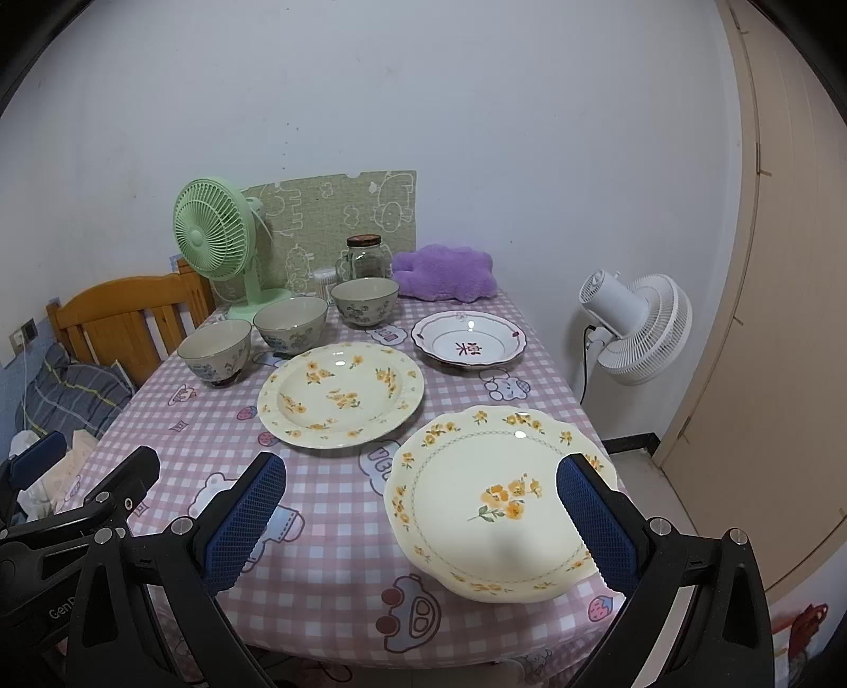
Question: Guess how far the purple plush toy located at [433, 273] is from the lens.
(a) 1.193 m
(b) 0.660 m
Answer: b

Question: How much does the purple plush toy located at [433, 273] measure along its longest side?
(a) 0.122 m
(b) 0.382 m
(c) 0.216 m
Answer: c

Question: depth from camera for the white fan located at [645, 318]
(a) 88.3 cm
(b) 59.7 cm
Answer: b

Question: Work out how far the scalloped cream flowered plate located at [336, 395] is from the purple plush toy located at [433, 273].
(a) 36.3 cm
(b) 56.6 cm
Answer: a

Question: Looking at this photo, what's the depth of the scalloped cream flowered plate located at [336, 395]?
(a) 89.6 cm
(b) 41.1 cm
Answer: b

